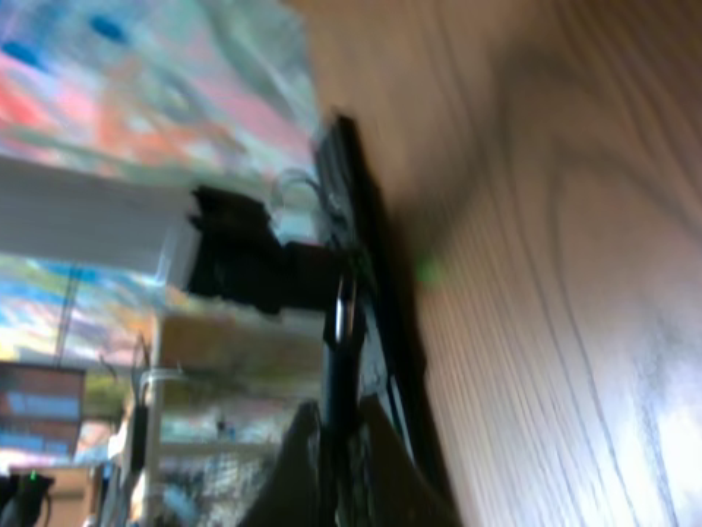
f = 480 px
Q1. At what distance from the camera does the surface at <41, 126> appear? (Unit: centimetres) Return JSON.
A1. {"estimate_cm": 85.9}

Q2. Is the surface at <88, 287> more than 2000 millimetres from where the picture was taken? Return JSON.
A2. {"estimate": false}

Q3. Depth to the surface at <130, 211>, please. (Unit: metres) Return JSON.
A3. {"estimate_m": 0.294}

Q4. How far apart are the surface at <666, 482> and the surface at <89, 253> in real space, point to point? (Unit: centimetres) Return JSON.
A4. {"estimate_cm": 31.9}

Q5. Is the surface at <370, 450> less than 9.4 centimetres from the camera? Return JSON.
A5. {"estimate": true}

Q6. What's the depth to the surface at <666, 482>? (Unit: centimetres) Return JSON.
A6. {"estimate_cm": 20.4}

